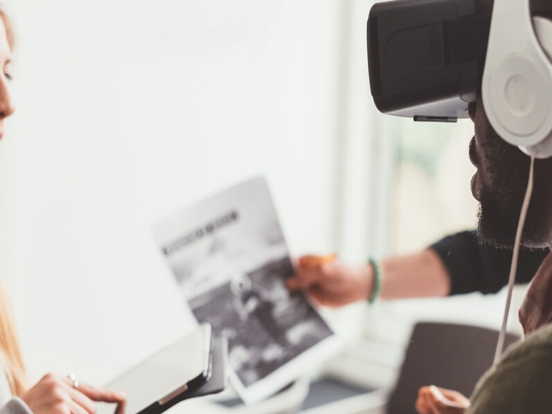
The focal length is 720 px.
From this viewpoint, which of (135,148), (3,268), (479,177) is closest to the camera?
(479,177)

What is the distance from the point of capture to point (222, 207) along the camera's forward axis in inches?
46.7

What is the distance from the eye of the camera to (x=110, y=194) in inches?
97.2

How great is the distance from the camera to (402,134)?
10.8 feet

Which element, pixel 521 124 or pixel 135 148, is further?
pixel 135 148

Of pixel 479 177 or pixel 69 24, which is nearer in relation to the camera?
pixel 479 177

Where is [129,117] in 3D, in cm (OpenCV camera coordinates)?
(-50, -30, 250)

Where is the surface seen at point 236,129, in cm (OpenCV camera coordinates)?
(-15, -30, 286)

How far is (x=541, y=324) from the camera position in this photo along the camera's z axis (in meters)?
0.54

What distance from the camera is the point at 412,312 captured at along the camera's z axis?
3.28 m

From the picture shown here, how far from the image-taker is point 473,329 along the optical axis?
6.48 ft

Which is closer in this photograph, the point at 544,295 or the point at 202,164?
the point at 544,295

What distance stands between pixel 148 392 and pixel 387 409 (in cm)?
142

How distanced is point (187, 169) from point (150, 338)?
2.07 feet

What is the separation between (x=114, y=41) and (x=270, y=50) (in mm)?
727

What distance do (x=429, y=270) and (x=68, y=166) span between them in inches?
53.1

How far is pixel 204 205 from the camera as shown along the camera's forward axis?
118cm

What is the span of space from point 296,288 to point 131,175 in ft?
4.43

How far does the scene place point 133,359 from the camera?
257 cm

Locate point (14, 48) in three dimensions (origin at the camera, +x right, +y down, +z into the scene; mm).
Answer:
(-423, -257, 1210)

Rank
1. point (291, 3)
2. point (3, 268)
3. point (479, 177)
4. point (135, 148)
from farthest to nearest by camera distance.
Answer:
point (291, 3)
point (135, 148)
point (3, 268)
point (479, 177)

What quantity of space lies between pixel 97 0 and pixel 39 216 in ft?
2.32

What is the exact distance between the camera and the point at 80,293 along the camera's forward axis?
2397 mm
